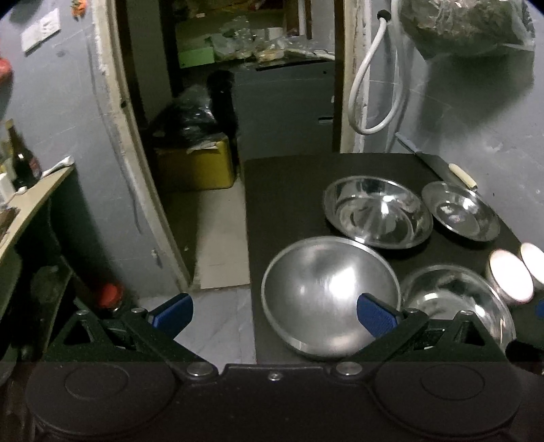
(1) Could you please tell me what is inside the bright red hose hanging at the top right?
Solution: The hose hanging there is white rather than red, and its inside can't be seen.
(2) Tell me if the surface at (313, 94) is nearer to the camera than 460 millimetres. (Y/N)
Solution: N
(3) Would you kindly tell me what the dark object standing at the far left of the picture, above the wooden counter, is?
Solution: It is a dark glass bottle.
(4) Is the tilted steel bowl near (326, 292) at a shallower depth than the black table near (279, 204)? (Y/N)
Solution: Y
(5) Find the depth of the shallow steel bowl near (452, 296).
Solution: 231 millimetres
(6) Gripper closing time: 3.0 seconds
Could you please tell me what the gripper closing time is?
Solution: 3.0 seconds
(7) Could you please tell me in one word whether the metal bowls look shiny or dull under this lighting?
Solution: Shiny
